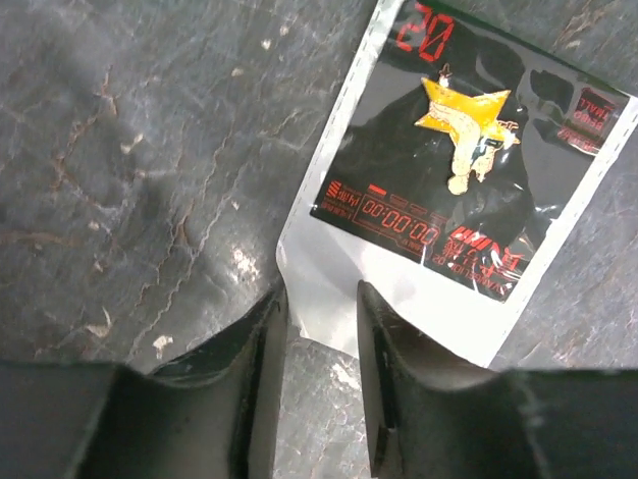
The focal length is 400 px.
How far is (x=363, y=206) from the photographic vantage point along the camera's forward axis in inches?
5.61

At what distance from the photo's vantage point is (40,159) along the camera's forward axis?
0.143 m

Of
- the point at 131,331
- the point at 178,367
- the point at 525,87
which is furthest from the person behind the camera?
the point at 131,331

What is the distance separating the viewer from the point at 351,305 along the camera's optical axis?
15.3cm

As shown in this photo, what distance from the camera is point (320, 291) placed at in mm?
152

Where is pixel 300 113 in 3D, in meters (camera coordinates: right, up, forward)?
(-0.006, 0.043, 0.137)

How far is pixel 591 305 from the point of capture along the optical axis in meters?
0.152

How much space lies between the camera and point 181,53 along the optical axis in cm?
13.4

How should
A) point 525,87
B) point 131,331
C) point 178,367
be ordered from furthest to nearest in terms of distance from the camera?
point 131,331, point 525,87, point 178,367

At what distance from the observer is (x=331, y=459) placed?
0.559 ft

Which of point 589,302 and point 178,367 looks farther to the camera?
point 589,302

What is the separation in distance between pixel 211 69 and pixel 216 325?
0.093 m

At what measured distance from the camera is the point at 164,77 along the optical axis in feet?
0.445

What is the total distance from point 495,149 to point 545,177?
2.1 cm

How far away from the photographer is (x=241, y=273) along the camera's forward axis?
0.151 m

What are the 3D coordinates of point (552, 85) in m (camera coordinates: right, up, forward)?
(0.079, 0.052, 0.132)

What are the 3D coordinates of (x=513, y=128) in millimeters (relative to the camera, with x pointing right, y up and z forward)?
(67, 38, 135)

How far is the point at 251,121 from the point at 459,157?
0.239ft

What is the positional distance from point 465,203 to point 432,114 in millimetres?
33

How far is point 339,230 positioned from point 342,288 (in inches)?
0.89

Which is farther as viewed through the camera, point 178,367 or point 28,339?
point 28,339

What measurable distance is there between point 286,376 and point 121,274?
2.97 inches

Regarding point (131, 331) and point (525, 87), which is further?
point (131, 331)
